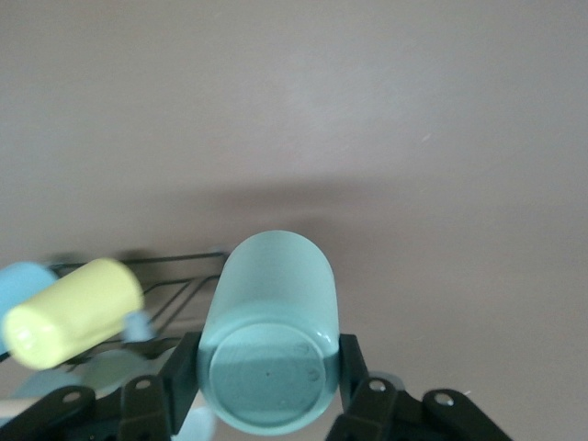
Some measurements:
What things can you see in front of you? I can see several pastel cups, a black wire rack, a plain greyish surface and my black gripper fingers.
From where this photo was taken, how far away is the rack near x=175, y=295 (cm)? 42.6
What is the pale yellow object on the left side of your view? It looks like a plastic cup lying on its side with its base towards the camera.
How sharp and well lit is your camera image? Slightly soft and rather dim
